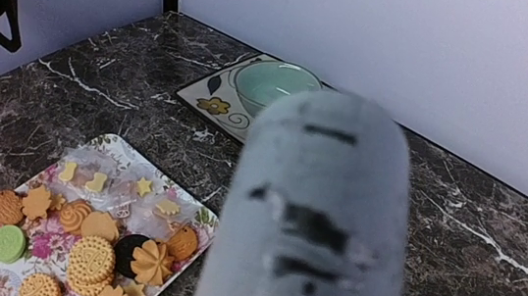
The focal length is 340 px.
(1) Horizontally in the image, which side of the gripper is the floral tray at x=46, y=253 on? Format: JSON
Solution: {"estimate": "left"}
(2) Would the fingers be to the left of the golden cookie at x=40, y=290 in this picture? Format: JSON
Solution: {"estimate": false}
